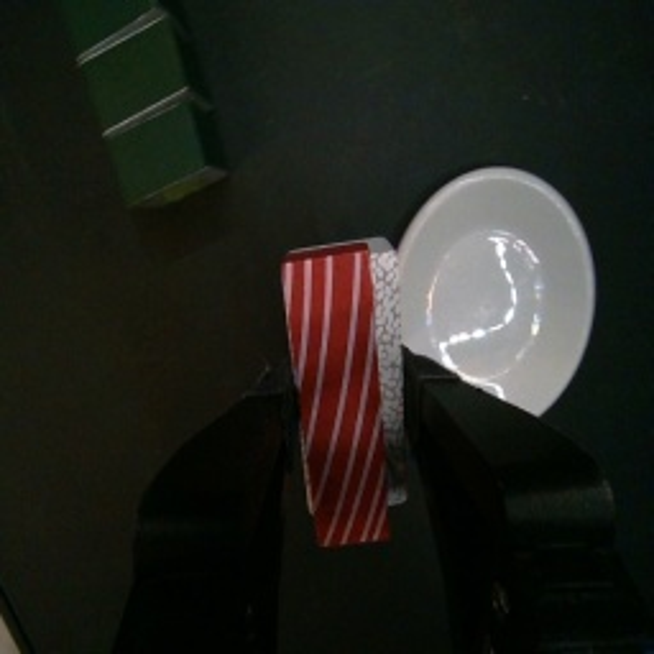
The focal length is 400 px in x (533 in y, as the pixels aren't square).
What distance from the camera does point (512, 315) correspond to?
0.24 m

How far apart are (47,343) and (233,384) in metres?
0.12

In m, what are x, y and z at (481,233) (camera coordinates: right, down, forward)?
(0.093, -0.042, 0.239)

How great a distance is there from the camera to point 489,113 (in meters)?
0.23

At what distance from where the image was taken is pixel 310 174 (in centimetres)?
24.2

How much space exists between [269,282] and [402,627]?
0.20 metres

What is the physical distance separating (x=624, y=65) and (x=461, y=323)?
144mm

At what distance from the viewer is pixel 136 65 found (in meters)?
0.20

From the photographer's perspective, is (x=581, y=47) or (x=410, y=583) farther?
(x=410, y=583)

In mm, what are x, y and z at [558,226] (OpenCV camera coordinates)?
(136, -45, 233)

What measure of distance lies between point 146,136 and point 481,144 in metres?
0.19

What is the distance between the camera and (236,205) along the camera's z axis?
0.25 meters

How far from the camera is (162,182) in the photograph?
20.7 centimetres

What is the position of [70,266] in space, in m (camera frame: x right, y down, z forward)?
(-0.162, -0.029, 0.252)

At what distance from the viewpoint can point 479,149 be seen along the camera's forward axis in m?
0.24

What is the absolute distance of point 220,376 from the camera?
0.26 meters

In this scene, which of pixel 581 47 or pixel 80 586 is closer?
pixel 581 47

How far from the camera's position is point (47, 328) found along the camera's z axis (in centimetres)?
25.6

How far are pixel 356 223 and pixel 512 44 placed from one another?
0.387 feet

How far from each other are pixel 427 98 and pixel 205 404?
198 mm
